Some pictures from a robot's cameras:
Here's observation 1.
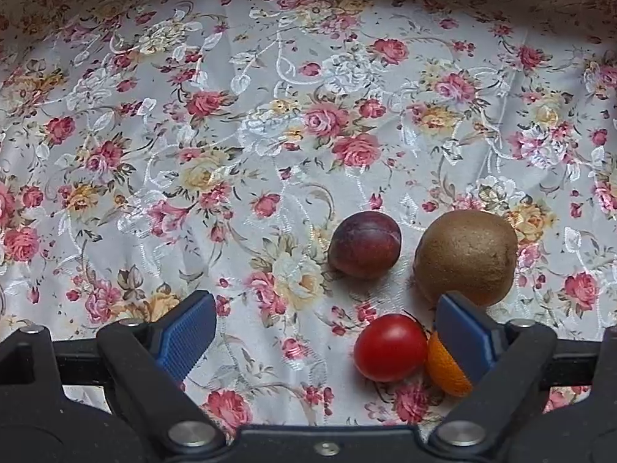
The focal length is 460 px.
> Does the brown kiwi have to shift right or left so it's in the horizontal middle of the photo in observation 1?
Left
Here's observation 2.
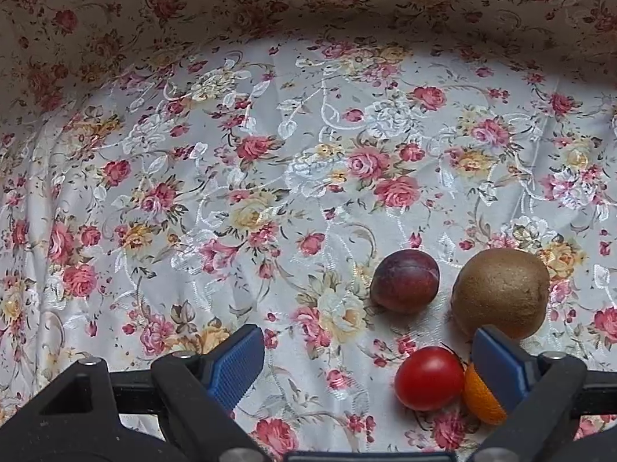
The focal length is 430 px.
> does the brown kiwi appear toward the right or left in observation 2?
Right
